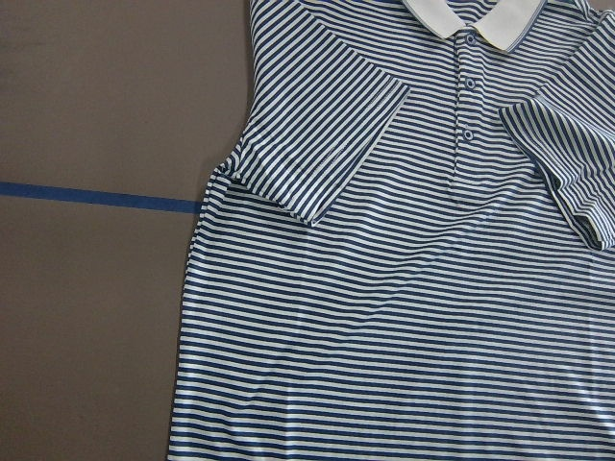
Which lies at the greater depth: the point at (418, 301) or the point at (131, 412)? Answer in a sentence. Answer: That would be the point at (418, 301).
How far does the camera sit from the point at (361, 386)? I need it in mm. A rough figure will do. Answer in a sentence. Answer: Its depth is about 346 mm.
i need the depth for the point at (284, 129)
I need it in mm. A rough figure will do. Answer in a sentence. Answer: It's 372 mm away.
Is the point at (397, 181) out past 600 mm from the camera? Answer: No
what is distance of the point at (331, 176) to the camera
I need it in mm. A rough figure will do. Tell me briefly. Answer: Depth: 369 mm.
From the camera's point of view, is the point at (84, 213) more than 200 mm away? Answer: Yes
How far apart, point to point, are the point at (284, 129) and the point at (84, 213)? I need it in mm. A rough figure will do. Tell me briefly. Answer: 168 mm
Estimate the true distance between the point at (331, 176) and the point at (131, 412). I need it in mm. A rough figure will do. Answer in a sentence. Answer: My estimate is 230 mm.
